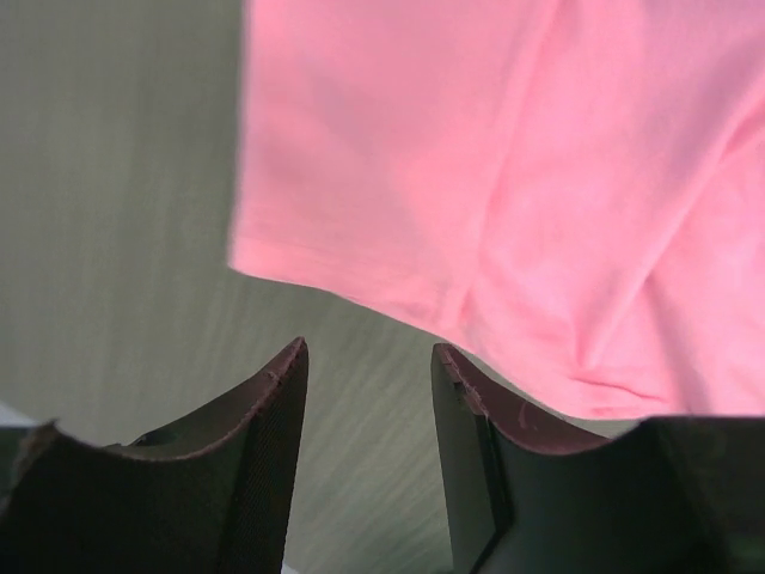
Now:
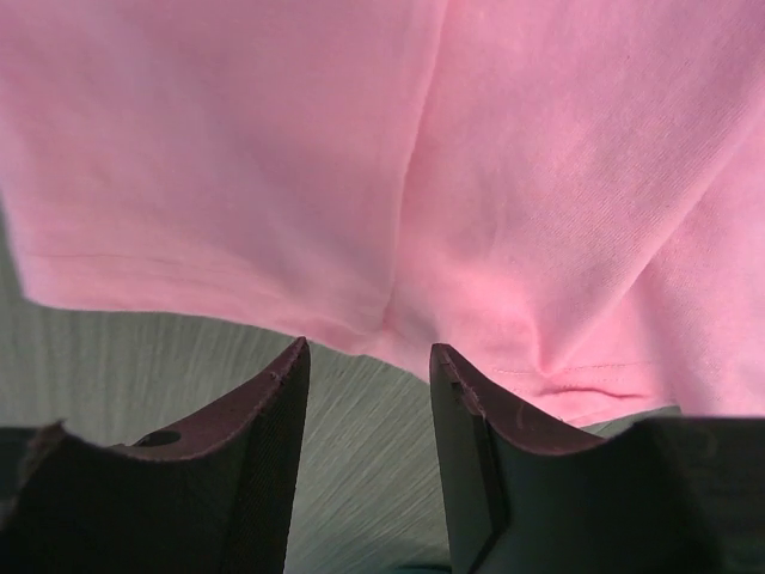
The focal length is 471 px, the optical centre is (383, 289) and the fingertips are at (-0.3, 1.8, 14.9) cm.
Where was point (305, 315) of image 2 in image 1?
[407, 299]
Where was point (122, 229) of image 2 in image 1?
[303, 225]
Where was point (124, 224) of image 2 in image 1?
[306, 222]
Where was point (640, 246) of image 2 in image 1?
[641, 259]
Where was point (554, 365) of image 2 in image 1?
[587, 359]
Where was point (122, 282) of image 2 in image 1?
[293, 263]
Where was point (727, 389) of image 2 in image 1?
[719, 386]
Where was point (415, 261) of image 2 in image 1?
[489, 263]
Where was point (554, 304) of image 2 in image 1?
[585, 305]
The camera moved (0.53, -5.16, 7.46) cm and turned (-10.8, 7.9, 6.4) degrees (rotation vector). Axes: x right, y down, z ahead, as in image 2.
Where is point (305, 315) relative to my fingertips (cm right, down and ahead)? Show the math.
Match in image 1: (407, 299)
Lens distortion: small
With the camera's turn undone = (407, 299) rotated by (10.8, -7.9, -6.4) degrees = (338, 210)
Parallax in y = 210 - 315 = -105 px
Pixels from centre = 210 - 289 = -79 px
Depth = (focal length × move down - pixels from centre × move ahead) / parallax = (471 × (-5.16) - (-79) × 7.46) / (-105) = (-2430.36 - (-589.34)) / (-105) = -1841.02 / (-105) = 17.5 cm
Right of the camera = (x - centre x) × depth / focal length = (305 - 383) × 17.5 / 471 = -2.9 cm
Down from the camera = (y - centre y) × depth / focal length = (315 - 289) × 17.5 / 471 = 1.0 cm
Offset = (right, down, depth) - fingertips = (-2.9, 1.0, 17.5) - (-0.3, 1.8, 14.9) = (-2.6, -0.8, 2.6) cm
Is that point where the fingertips would close? no
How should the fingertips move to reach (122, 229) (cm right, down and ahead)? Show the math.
Match in image 1: (303, 225)
Lens distortion: small
With the camera's turn undone = (303, 225) rotated by (10.8, -7.9, -6.4) degrees = (216, 141)
Parallax in x = 216 - 122 = 94 px
Pixels from centre = 216 - 383 = -167 px
Depth = (focal length × move right - pixels from centre × move ahead) / parallax = (471 × 0.53 - (-167) × 7.46) / 94 = (249.63 - (-1245.82)) / 94 = 1495.45 / 94 = 15.9 cm
Right of the camera = (x - centre x) × depth / focal length = (122 - 383) × 15.9 / 471 = -8.8 cm
Down from the camera = (y - centre y) × depth / focal length = (229 - 289) × 15.9 / 471 = -2.0 cm
Offset = (right, down, depth) - fingertips = (-8.8, -2.0, 15.9) - (-0.3, 1.8, 14.9) = (-8.5, -3.8, 1.0) cm
Is that point where the fingertips would close? no
